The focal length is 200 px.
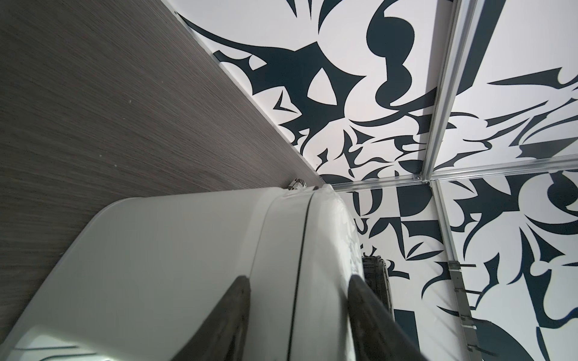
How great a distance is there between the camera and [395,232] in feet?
2.843

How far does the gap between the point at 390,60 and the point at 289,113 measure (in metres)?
0.259

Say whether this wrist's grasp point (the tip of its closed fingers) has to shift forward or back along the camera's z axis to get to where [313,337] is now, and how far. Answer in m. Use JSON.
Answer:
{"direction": "back", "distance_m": 0.019}

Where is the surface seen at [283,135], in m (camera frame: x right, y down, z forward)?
(-0.034, -0.114, 0.641)

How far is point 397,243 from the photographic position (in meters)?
0.849

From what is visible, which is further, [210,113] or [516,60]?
[516,60]

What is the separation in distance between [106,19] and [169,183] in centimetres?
18.1

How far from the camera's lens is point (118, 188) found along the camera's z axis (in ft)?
0.700

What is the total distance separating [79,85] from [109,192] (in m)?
0.100

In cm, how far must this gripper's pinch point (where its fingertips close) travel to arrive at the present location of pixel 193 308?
5.7

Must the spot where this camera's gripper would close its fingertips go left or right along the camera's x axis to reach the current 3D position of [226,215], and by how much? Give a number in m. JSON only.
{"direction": "left", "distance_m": 0.046}

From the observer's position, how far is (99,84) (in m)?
0.209

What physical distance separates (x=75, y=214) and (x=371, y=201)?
95.6 cm

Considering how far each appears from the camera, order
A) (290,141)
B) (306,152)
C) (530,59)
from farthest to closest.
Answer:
1. (306,152)
2. (290,141)
3. (530,59)

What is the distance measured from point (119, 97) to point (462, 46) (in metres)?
0.510

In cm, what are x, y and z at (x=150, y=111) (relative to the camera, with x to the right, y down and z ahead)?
(-18.1, -7.3, 25.4)

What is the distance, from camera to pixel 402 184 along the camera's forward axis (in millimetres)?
905

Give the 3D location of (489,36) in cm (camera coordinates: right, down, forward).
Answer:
(34.7, -22.9, 35.8)

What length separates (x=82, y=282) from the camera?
151 millimetres

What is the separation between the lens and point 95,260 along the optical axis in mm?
160

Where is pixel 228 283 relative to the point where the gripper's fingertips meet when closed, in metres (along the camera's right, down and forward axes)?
(-0.035, 0.003, 0.010)

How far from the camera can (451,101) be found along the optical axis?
0.449 meters

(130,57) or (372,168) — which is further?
(372,168)

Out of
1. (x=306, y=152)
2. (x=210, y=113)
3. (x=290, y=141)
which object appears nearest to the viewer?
(x=210, y=113)

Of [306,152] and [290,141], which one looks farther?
[306,152]

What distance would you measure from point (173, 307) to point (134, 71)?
0.258m

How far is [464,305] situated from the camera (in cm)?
69.0
